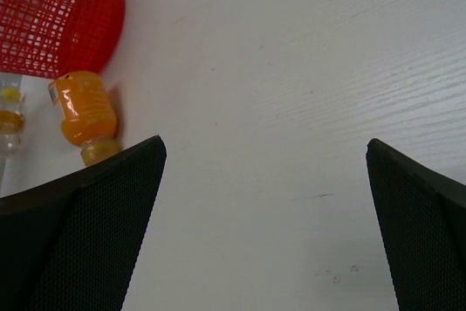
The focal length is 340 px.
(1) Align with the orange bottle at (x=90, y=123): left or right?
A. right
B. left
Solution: B. left
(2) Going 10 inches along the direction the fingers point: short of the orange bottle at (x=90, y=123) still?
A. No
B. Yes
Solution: A. No
